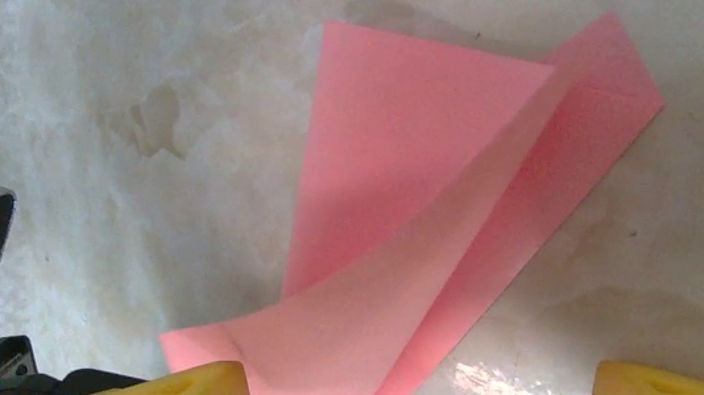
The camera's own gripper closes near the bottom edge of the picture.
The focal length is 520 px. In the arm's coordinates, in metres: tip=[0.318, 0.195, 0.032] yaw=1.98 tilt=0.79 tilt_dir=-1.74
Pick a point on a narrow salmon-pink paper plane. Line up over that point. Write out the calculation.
Narrow salmon-pink paper plane: at (452, 154)
Spot straight below the gripper: (487, 354)
Gap right in the picture: about -0.007 m
Gap up in the picture: about 0.042 m
Picture right, in the arm's axes = (cos(yaw), sin(yaw)) = (cos(1.98), sin(1.98)) = (-0.398, 0.917)
Picture up, in the arm's axes = (-sin(yaw), cos(yaw)) = (-0.917, -0.398)
Move = gap right * picture right + gap up * picture up = -0.007 * (-0.398, 0.917) + 0.042 * (-0.917, -0.398) = (-0.036, -0.023) m
New position = tip + move = (0.318, 0.195) + (-0.036, -0.023) = (0.282, 0.172) m
Length of the move = sqrt((-0.036)^2 + (-0.023)^2) = 0.043 m
Lined up already (within 0.02 m)? 0.043 >= 0.02, so no
